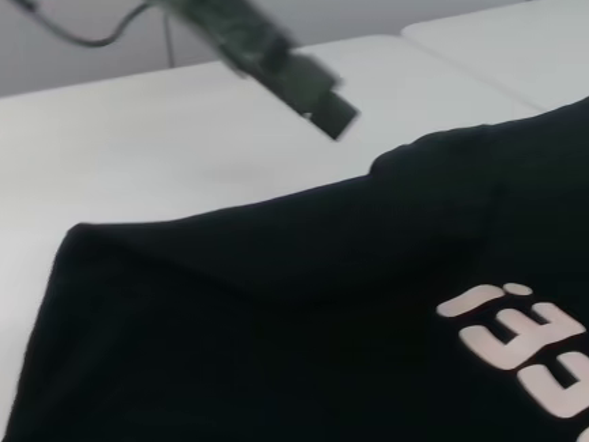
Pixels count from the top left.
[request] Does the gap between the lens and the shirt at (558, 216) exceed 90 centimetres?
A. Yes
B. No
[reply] B
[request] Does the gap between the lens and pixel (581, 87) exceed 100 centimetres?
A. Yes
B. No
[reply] B
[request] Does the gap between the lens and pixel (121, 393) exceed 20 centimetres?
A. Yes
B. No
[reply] A
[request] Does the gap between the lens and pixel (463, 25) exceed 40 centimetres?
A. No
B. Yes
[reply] B
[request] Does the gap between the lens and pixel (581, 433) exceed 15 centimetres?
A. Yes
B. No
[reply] A
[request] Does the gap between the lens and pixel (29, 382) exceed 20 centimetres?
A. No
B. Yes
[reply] B
